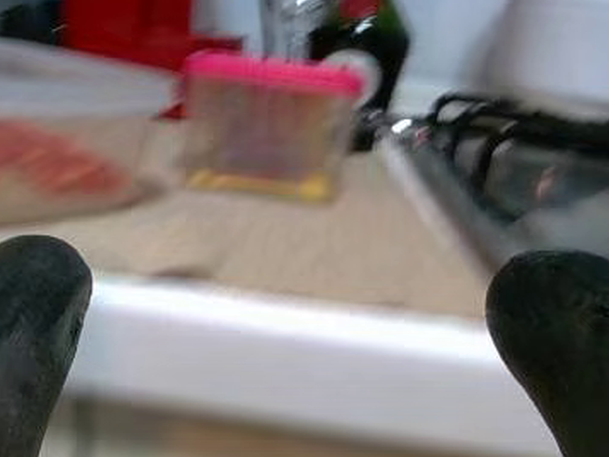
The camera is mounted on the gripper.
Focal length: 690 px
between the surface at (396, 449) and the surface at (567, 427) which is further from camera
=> The surface at (396, 449) sits farther back.
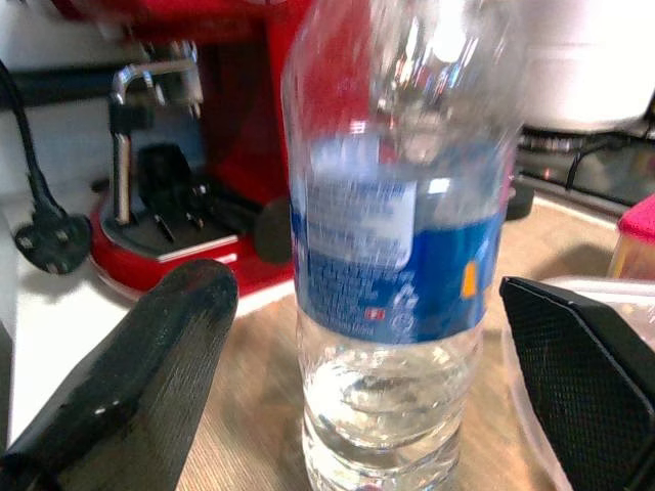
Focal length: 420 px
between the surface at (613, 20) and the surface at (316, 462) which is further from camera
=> The surface at (613, 20) sits farther back.
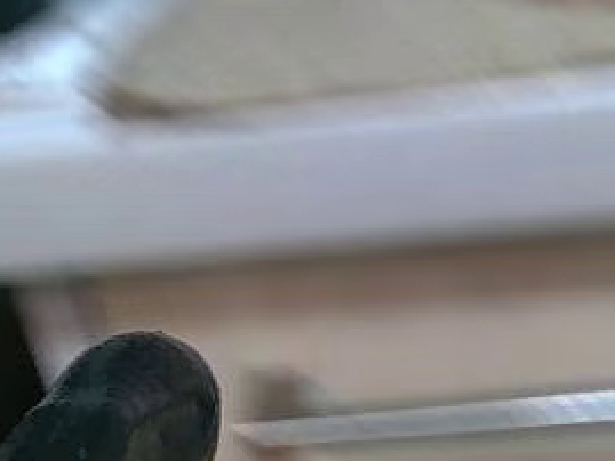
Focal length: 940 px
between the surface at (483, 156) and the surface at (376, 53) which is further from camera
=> The surface at (376, 53) sits farther back.
